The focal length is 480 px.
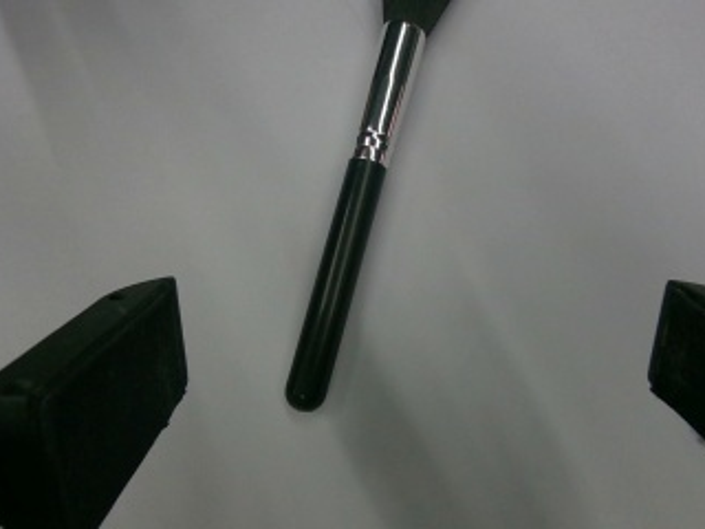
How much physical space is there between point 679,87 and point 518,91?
50mm

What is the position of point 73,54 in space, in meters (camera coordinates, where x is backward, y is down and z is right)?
(-0.173, -0.075, -0.098)

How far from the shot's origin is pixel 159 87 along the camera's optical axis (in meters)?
0.166

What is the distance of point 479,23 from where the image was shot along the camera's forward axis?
0.512 feet

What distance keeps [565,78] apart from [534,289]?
69mm

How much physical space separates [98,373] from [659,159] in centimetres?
15.6

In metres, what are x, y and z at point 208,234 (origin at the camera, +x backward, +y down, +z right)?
(-0.155, -0.009, -0.046)

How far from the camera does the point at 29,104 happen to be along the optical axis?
0.171 m

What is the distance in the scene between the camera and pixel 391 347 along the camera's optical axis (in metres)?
0.142

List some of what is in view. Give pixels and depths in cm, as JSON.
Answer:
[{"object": "slim makeup brush", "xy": [349, 221], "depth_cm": 13.9}]

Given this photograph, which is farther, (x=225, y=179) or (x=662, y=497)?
(x=225, y=179)

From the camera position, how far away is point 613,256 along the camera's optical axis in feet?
0.453

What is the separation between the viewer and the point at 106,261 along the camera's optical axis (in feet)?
0.517

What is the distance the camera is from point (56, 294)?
0.158 meters

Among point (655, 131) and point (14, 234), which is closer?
point (655, 131)

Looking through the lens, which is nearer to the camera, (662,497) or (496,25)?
(662,497)

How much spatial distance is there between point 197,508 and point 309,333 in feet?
0.200

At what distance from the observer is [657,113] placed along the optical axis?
144 mm
